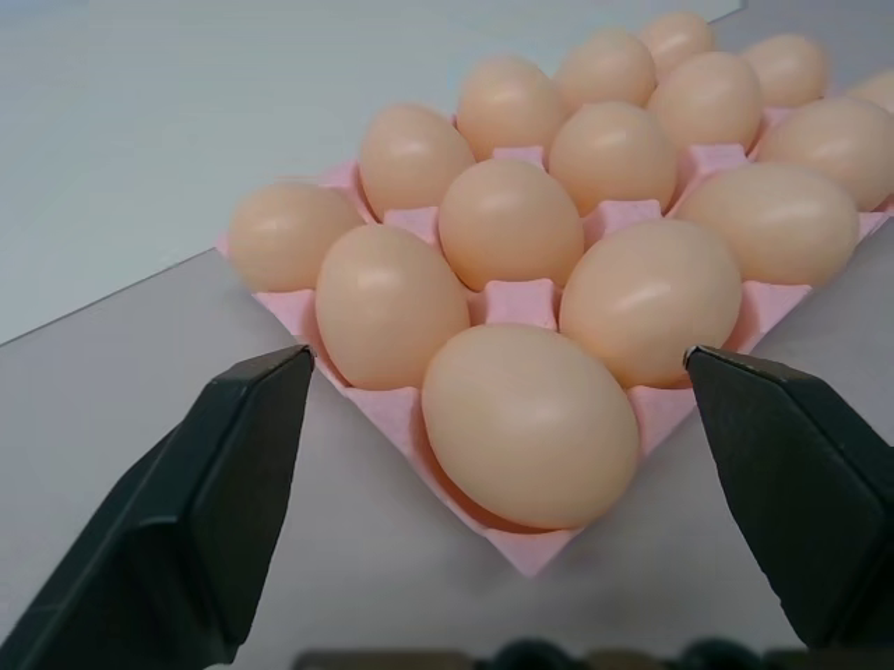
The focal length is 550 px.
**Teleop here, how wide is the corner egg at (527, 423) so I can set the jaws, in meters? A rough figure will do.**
0.05 m

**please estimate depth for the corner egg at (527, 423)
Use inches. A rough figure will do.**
4 in

